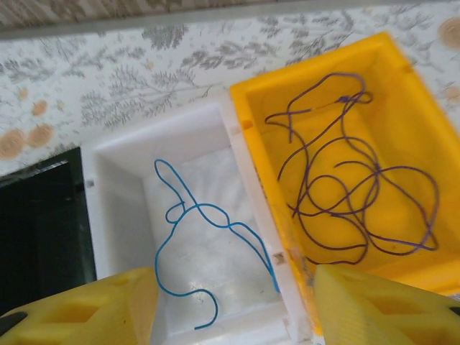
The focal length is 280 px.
Question: If this photo were cut into a left photo and a right photo, which one, left or right, would the yellow bin seen at <398, 118> mostly fit into?
Answer: right

Question: For someone being photographed and looking back at this camera, is the yellow bin seen at <398, 118> on their right or left?
Answer: left

